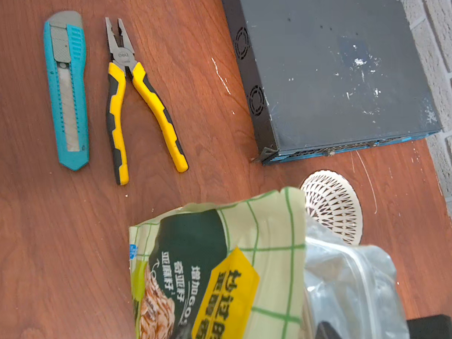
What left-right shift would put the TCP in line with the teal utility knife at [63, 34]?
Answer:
Something like 7.7 inches to the left.
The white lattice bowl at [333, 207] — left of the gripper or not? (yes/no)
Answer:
no
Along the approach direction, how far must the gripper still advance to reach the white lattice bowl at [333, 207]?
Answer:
10.0 inches from the fingertips.
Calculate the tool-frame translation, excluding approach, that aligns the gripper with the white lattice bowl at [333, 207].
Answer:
Move the gripper 4.5 inches to the right and 3.9 inches down.
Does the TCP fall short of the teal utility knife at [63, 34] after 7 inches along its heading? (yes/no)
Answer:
yes
